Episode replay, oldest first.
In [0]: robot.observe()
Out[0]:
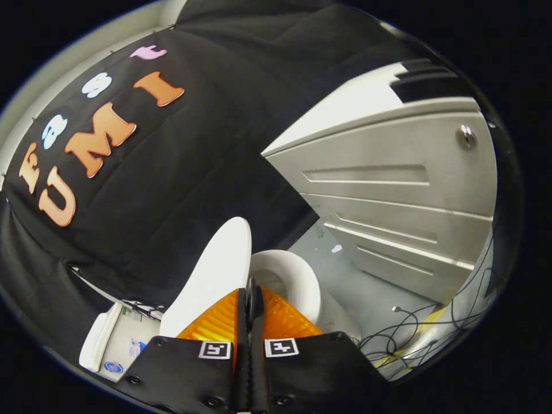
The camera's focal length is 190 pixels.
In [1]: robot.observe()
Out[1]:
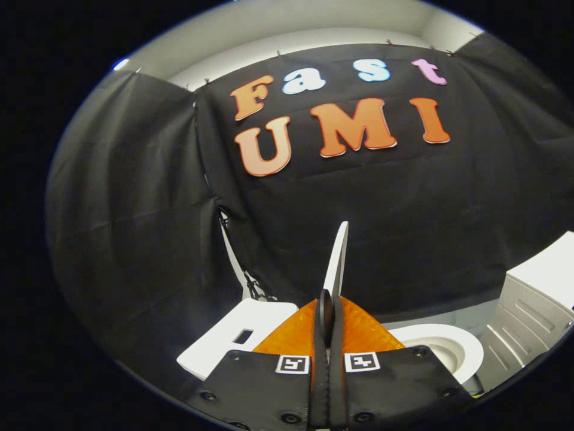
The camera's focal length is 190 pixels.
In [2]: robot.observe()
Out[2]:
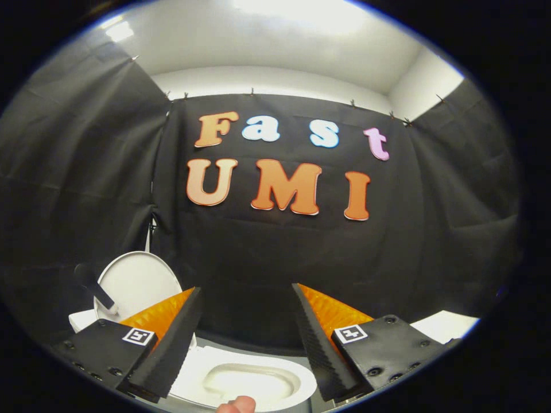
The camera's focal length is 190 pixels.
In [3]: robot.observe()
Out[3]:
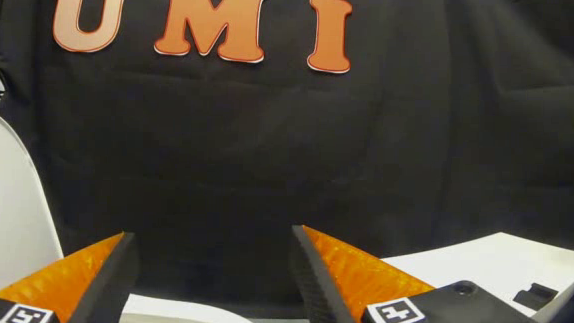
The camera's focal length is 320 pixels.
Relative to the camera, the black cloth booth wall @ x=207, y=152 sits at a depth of 121 cm.
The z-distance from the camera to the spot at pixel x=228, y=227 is 132 cm.
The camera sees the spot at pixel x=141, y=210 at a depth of 125 cm.
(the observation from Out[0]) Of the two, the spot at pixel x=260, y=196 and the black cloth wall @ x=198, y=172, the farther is the spot at pixel x=260, y=196.
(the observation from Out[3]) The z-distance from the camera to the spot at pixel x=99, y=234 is 127 cm.
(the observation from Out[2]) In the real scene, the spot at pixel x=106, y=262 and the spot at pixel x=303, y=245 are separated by 134 cm, point to point.
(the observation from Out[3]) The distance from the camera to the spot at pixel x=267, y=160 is 125 cm.
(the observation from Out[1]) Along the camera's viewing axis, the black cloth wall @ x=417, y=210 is 89 cm out.
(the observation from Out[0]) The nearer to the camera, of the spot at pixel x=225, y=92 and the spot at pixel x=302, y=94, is the spot at pixel x=225, y=92.
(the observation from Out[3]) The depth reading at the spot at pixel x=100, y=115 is 110 cm.
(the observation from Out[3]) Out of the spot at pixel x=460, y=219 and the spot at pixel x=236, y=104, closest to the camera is the spot at pixel x=236, y=104.
